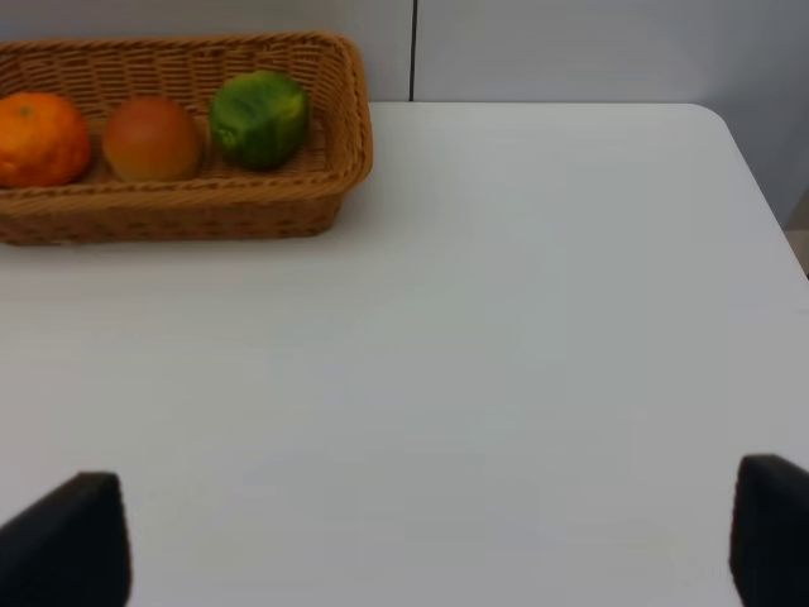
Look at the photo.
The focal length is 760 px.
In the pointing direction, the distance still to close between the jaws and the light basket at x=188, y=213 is 38 cm.
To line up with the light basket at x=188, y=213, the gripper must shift left.
